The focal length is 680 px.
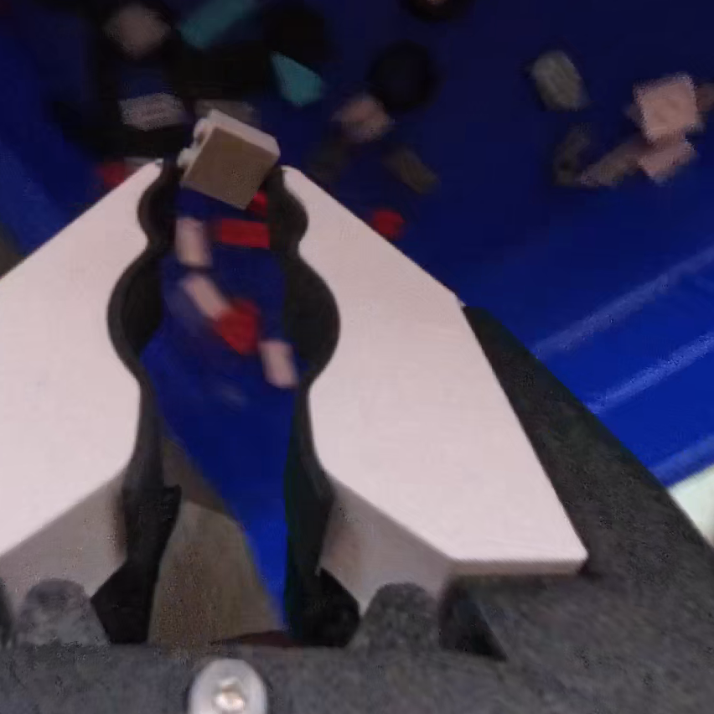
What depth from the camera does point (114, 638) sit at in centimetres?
22.5

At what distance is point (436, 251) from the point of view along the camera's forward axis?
238 millimetres

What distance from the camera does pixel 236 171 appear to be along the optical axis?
131 mm

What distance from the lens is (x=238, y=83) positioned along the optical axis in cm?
20.1

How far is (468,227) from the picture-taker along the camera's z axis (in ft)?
0.776

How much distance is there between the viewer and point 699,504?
53.13 inches

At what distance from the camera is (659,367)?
184mm
